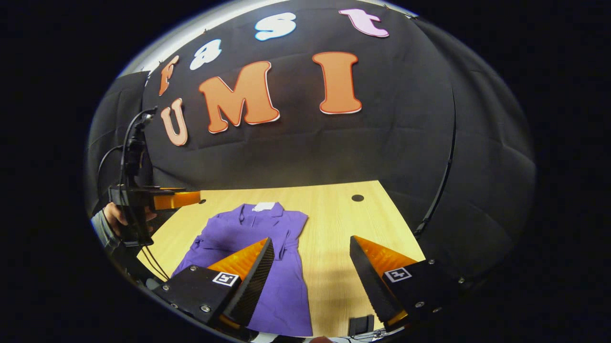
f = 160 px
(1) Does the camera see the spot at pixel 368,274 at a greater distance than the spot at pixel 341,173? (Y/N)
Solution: N
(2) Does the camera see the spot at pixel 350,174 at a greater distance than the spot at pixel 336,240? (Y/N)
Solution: Y
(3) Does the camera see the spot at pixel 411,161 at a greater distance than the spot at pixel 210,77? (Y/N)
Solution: Y
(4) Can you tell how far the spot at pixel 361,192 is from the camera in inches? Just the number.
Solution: 25.7
